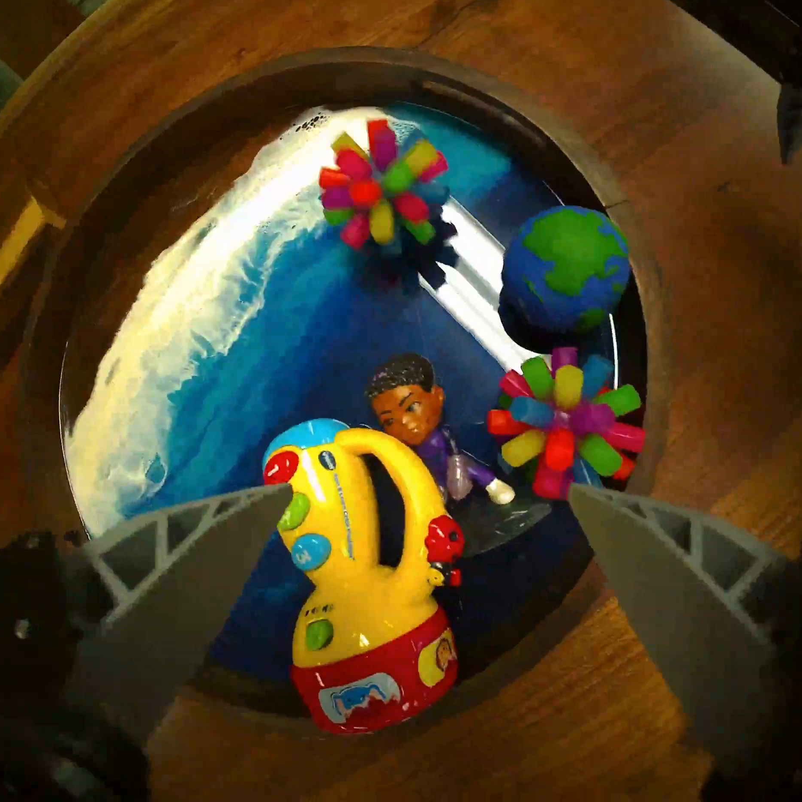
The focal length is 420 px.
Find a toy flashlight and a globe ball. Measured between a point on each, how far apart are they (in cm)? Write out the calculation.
Toy flashlight: pixel (367, 581), depth ≈ 18.2 cm
Globe ball: pixel (566, 266), depth ≈ 18.1 cm
Offset in the image plane ≈ 16.6 cm
Depth offset = 18.2 - 18.1 = 0.1 cm
Straight-line distance = sqrt(offset in the image plane^2 + depth offset^2) = sqrt(16.6^2 + 0.1^2) = 16.6 cm
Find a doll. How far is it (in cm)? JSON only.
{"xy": [417, 420], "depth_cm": 20.4}
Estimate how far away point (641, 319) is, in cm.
20.7
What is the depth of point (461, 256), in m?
0.259
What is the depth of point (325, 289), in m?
0.268
